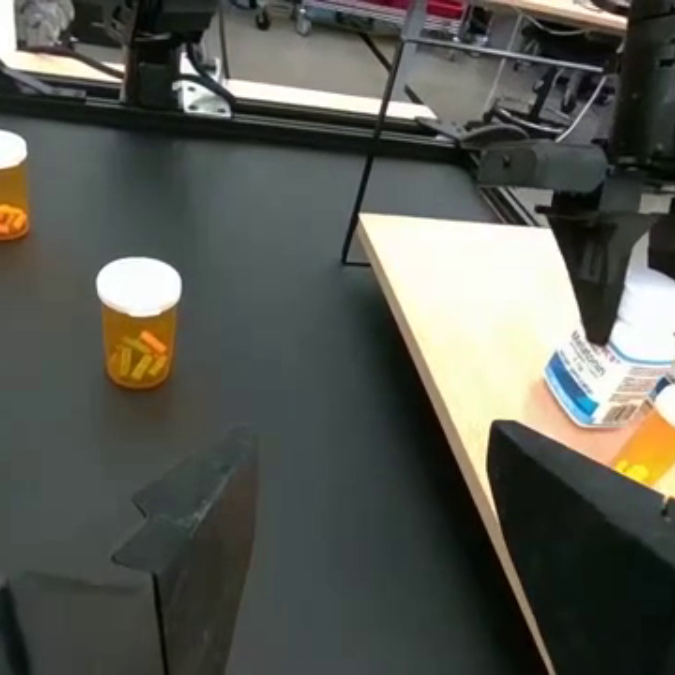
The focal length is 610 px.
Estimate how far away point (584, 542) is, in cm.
7.5
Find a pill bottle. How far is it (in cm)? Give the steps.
Location: (600, 377)
Edges: (571, 416), (672, 281)
Apparent size = sqrt((672 - 571)^2 + (416 - 281)^2) = 169 px
Physical size ≈ 8.8 cm
Distance = focal length * physical size / apparent size = 610 * 8.8 / 169 = 31.8 cm
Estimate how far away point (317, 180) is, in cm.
61.1
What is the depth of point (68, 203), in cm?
49.4
